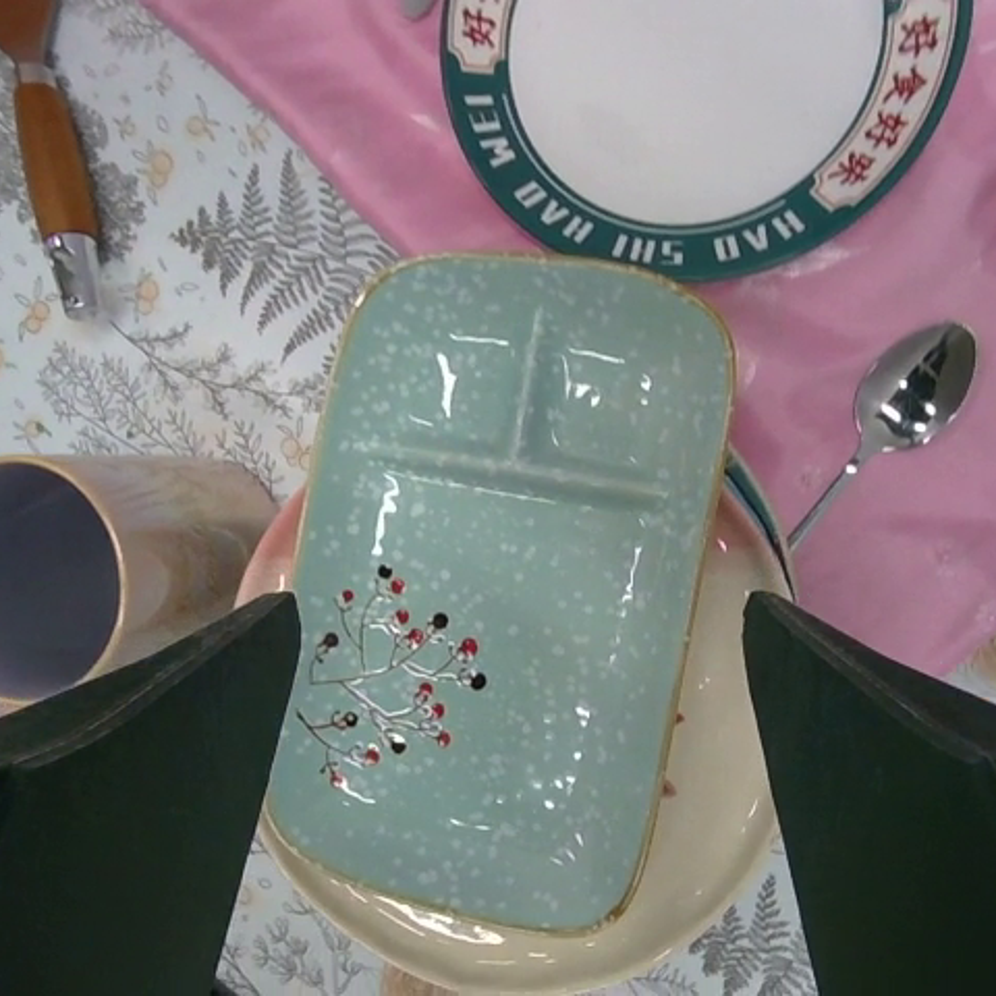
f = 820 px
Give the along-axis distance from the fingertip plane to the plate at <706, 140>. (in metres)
Roughly 0.241 m ahead of the tips.

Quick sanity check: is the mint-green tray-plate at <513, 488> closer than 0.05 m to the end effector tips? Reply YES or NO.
NO

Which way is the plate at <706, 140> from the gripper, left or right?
Going by the photo, right.

